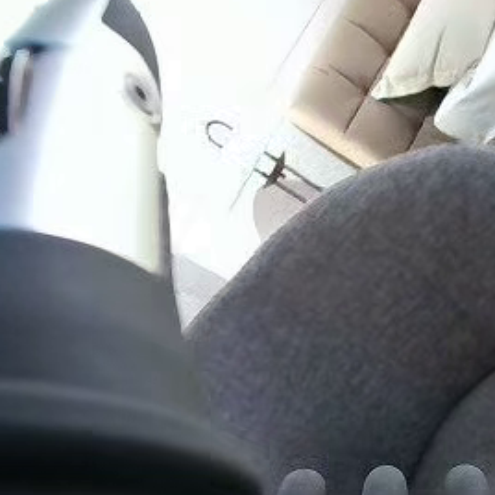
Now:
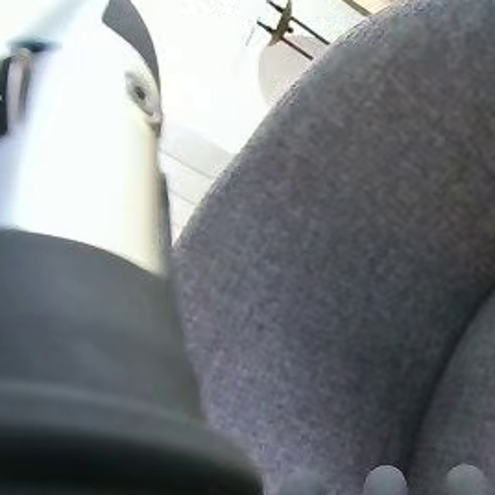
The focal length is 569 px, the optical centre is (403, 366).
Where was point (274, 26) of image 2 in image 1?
[269, 172]
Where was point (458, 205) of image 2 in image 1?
[427, 327]
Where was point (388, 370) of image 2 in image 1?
[361, 478]
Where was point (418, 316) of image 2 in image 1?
[390, 426]
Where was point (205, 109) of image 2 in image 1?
[201, 240]
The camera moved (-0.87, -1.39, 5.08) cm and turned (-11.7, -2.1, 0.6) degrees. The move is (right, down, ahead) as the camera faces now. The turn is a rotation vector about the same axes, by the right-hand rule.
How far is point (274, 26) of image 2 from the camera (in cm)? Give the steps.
In image 1: (269, 172)
Lens distortion: too large to triangulate
Depth ≈ 162.8 cm
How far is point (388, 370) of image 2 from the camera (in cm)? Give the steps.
In image 1: (361, 478)
Lens distortion: small
Corrected for the turn = (361, 478) rotated by (11.7, 2.1, -0.6) degrees = (383, 361)
Disparity in y = 361 - 370 = -9 px, too small to triangulate
Depth ≈ 79.2 cm
